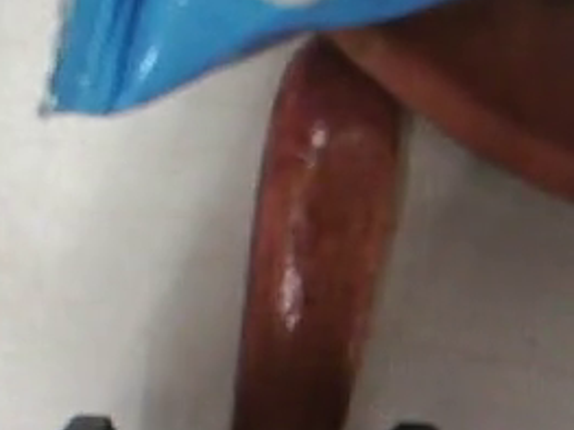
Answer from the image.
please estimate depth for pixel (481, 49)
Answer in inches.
4.2 in.
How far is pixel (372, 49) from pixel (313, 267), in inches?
1.1 in.
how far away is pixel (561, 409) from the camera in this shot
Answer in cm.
13.2 cm.
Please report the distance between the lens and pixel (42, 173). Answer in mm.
130 mm.
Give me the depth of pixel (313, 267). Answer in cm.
11.9 cm.
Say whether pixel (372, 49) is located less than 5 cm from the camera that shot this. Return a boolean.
False
